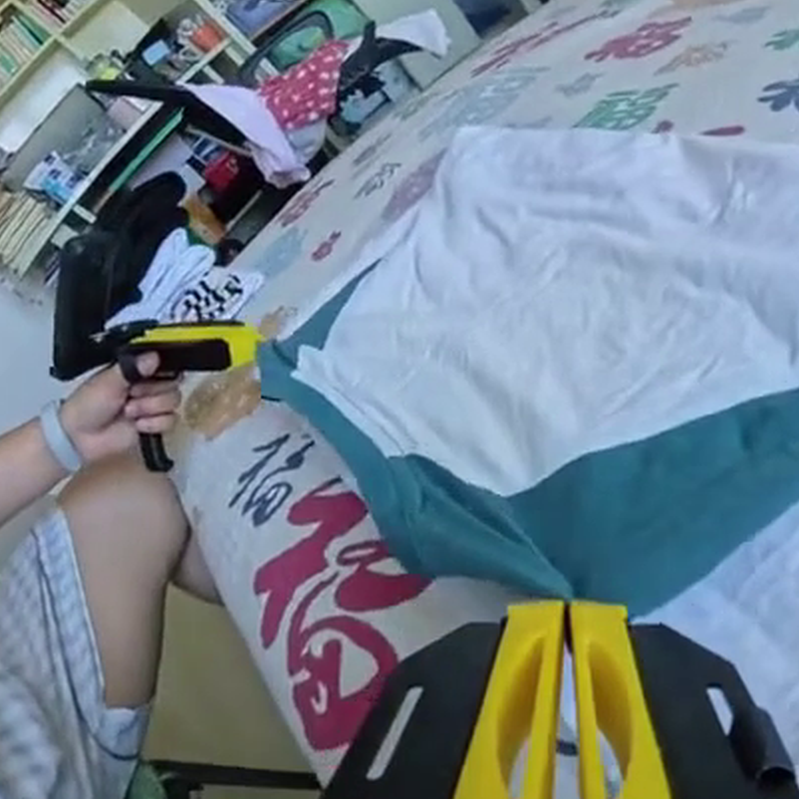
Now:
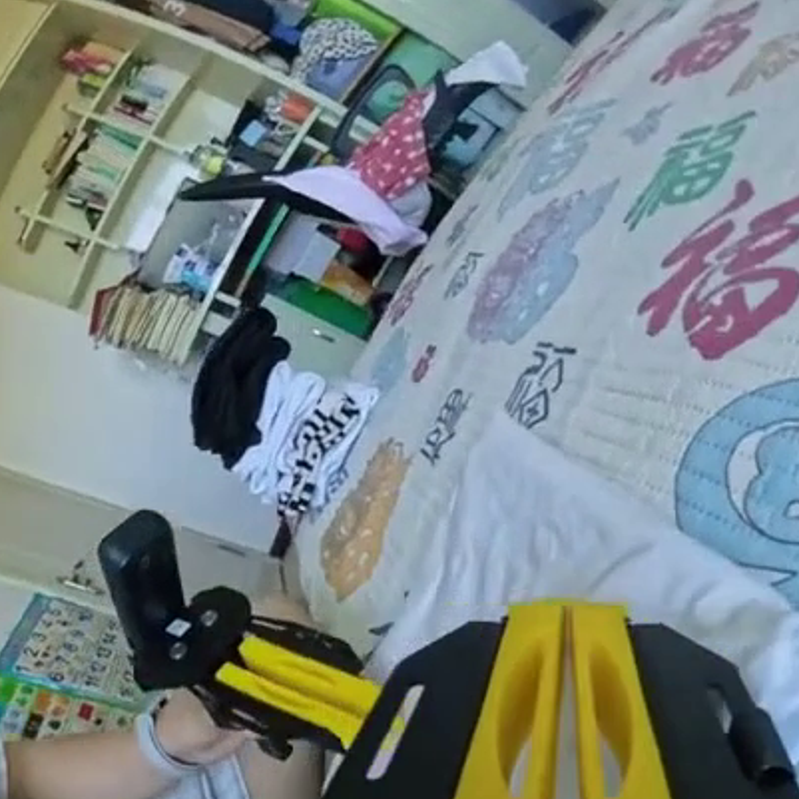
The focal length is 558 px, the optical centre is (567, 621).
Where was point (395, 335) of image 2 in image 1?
[287, 234]
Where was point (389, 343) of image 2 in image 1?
[279, 240]
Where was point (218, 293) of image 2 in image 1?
[76, 206]
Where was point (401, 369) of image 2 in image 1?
[296, 255]
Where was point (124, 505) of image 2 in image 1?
out of view
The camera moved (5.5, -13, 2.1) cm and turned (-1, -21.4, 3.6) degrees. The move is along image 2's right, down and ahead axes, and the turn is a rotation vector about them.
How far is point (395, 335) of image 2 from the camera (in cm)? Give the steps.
Match in image 1: (287, 234)
Lens distortion: too large to triangulate
Depth ≈ 63.5 cm
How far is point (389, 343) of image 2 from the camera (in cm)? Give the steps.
Match in image 1: (279, 240)
Lens distortion: too large to triangulate
Depth ≈ 64.0 cm
